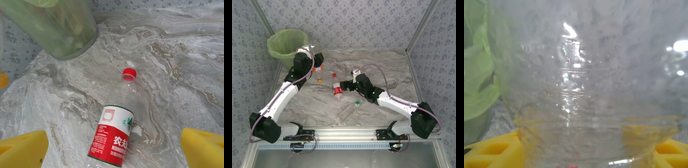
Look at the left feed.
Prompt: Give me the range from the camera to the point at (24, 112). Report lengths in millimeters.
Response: 414

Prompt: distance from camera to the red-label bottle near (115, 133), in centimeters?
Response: 22.0

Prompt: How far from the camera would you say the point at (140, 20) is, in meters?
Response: 0.464

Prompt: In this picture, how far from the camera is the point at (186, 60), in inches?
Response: 12.5

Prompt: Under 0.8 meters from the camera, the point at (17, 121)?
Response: Yes.

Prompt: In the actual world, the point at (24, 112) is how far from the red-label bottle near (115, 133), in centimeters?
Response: 33.6

